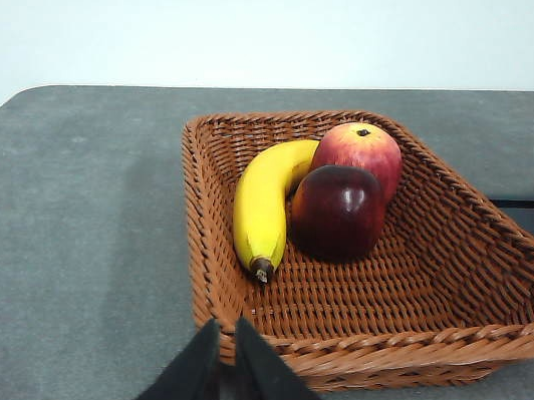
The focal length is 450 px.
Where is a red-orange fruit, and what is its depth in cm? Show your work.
Location: (360, 151)
Opposite edges: (323, 137), (400, 175)
Size in pixels = √((400 - 323)² + (175 - 137)²) = 86 px
True size ≈ 6.4 cm
Depth = focal length × true size / size in pixels = 450 × 6.4 / 86 = 33.5 cm
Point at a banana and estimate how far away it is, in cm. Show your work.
Location: (263, 209)
Opposite edges: (235, 193), (285, 209)
Size in pixels = √((285 - 235)² + (209 - 193)²) = 52 px
True size ≈ 3.9 cm
Depth = focal length × true size / size in pixels = 450 × 3.9 / 52 = 33.8 cm
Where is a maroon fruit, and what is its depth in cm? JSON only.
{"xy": [336, 213], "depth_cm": 29.5}
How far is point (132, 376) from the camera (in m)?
0.25
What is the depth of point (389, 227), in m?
0.36
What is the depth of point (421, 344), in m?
0.20
